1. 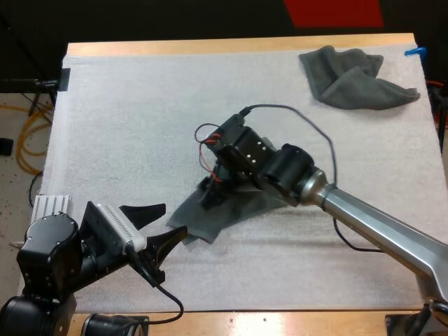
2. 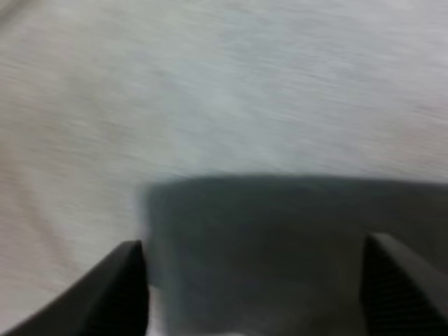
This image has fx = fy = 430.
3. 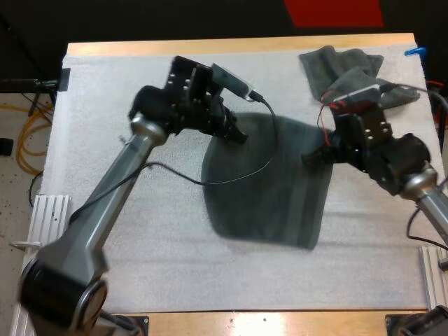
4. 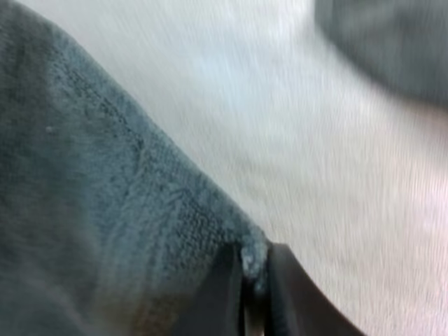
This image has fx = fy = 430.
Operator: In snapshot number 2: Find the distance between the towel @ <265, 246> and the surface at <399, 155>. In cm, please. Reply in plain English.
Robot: The Euclidean distance from the towel @ <265, 246> to the surface at <399, 155> measures 11.1 centimeters.
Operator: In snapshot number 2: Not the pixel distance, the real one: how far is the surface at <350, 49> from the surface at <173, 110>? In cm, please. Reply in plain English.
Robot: Measured in 3D, the distance from the surface at <350, 49> to the surface at <173, 110> is 13.9 centimeters.
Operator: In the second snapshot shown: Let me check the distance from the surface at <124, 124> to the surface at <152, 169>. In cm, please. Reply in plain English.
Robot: A string stretched from the surface at <124, 124> to the surface at <152, 169> would measure 4.3 centimeters.
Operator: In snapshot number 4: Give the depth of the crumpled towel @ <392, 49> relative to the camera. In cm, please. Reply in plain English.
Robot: From the lens, the crumpled towel @ <392, 49> is about 33.3 centimeters away.
